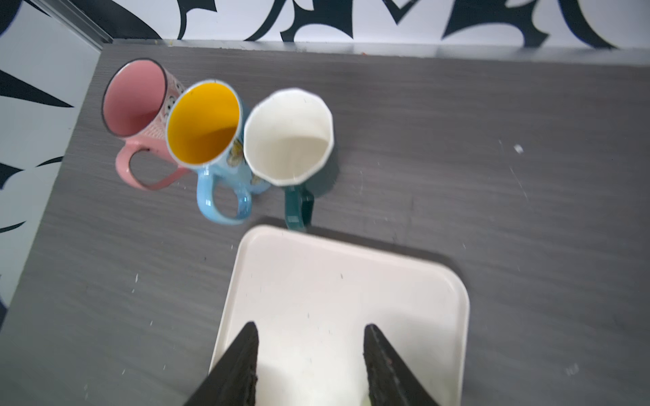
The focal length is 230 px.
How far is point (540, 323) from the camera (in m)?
0.23
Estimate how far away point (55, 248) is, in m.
0.39
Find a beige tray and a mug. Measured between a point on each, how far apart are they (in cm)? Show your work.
Beige tray: pixel (312, 286), depth ≈ 28.1 cm
Mug: pixel (208, 114), depth ≈ 25.6 cm
Gap across the image ≈ 22.3 cm
Depth gap = 28.1 - 25.6 = 2.5 cm
Total distance = √(gap across the image² + depth gap²) = √(22.3² + 2.5²) = 22.4 cm
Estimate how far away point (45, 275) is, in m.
0.39
